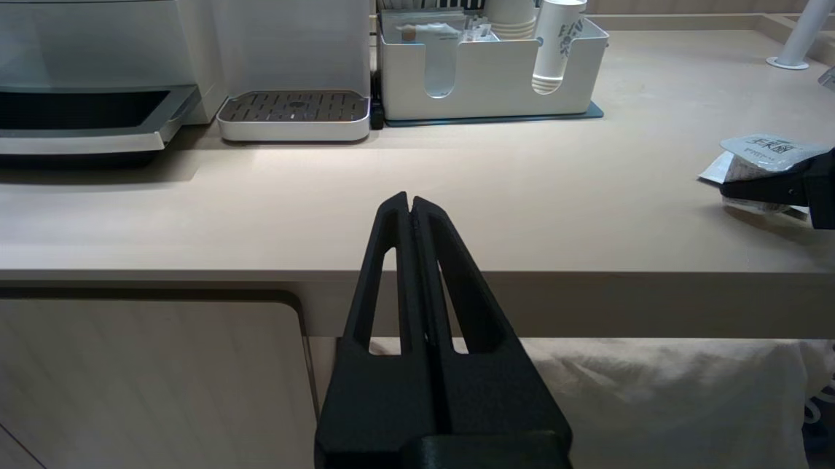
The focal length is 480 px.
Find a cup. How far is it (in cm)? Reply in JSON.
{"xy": [561, 6], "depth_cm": 56.0}
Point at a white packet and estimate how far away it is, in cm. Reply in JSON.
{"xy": [768, 155], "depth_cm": 43.2}
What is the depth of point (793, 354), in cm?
67.3
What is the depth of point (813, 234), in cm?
43.8
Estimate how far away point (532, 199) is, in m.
0.49
